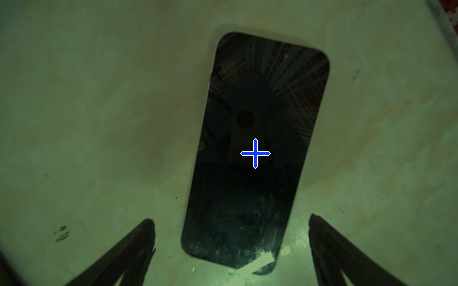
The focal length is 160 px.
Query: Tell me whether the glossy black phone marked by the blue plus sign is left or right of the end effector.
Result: In this image, the glossy black phone marked by the blue plus sign sits on the gripper's right.
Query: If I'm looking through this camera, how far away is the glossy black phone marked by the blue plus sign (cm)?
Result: The glossy black phone marked by the blue plus sign lies at roughly 11.3 cm from the camera.
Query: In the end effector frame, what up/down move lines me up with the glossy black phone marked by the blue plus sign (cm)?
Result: The up/down offset of the glossy black phone marked by the blue plus sign from the tool axis, in the gripper's frame, is 2.8 cm up.
